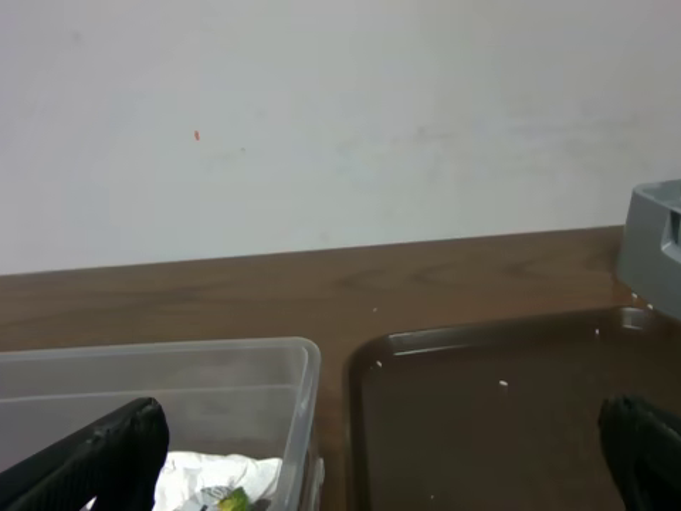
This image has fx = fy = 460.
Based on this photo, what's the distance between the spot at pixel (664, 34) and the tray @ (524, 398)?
0.472 m
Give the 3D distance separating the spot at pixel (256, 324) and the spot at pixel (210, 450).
0.169 m
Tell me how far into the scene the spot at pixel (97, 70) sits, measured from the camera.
0.567 m
